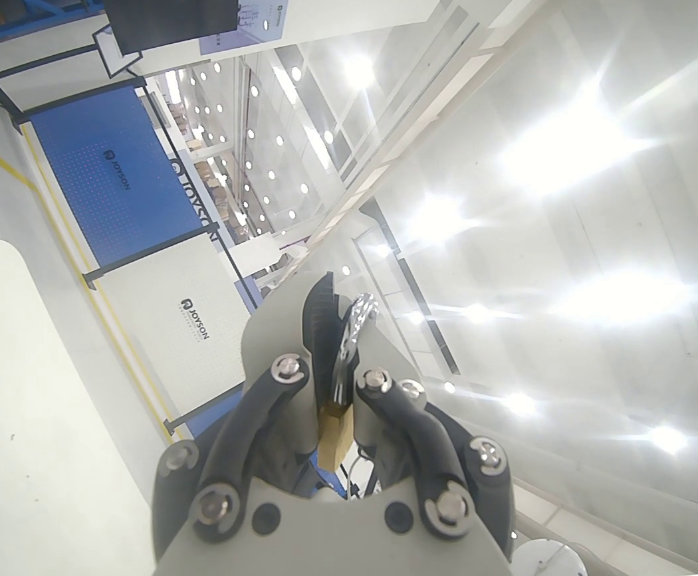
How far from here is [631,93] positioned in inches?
160.25

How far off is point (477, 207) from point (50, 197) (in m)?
6.329

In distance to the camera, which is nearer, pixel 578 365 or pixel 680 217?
pixel 680 217

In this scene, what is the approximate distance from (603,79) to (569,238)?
232.6 centimetres

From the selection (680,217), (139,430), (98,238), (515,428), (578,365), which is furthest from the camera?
(515,428)

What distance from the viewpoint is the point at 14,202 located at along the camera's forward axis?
195.7 centimetres

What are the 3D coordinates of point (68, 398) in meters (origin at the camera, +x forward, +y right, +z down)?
(0.443, -0.422, 0.165)

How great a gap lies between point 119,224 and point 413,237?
20.357ft

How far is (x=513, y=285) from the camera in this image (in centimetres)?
631.6

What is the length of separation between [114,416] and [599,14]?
6880 mm

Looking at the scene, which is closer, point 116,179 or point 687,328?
point 116,179

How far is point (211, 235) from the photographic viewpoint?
9.574 ft

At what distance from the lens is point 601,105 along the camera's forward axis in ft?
14.381

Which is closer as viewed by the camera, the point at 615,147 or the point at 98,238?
the point at 98,238

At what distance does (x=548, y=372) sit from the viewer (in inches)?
251.68

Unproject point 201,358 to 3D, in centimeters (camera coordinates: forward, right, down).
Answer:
(279.8, -133.4, 63.4)

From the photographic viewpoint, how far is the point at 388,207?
7936mm

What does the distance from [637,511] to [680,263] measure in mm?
5200

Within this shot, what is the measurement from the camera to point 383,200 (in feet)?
26.204

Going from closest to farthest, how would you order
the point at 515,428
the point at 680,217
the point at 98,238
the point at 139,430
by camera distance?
the point at 139,430
the point at 98,238
the point at 680,217
the point at 515,428

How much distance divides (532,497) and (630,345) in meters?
4.490

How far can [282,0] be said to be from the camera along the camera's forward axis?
9.170 ft

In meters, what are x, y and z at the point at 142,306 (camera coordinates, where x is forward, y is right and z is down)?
(2.687, -1.798, 0.160)
